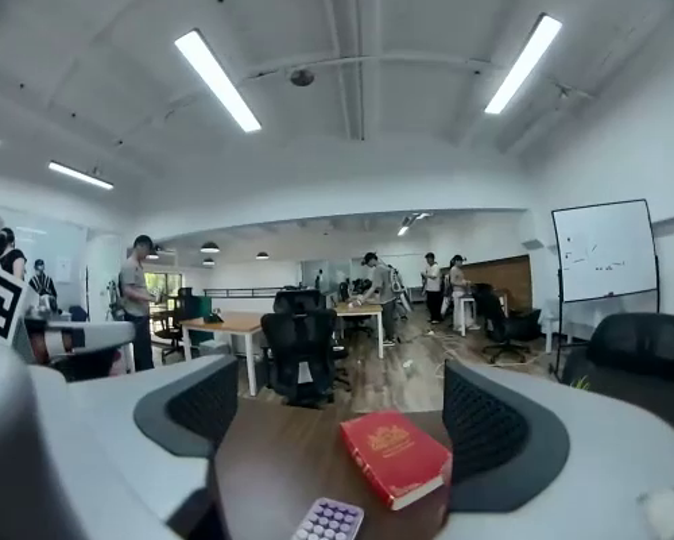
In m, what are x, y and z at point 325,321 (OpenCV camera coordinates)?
(-0.079, 0.355, 1.371)

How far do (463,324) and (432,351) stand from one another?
96.6cm

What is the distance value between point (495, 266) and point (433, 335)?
2.103 m

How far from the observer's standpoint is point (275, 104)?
225.7 centimetres

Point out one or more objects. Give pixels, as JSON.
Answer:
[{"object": "calculator", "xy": [325, 535]}, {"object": "table", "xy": [266, 466]}]

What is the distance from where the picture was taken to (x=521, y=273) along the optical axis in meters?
3.017

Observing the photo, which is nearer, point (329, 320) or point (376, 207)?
point (329, 320)

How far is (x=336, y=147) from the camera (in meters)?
2.949

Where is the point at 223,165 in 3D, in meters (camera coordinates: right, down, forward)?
(-2.090, -1.895, 3.199)

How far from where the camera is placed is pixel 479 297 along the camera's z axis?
2.179 metres

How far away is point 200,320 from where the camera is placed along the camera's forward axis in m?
2.263

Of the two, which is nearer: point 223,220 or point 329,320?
point 329,320

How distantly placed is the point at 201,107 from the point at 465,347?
532.5 cm

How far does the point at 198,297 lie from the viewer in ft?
10.794

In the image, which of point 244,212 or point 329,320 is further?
point 244,212

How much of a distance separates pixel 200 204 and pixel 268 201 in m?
1.436

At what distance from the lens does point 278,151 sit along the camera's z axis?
3.071 meters

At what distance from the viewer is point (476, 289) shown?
2220 millimetres
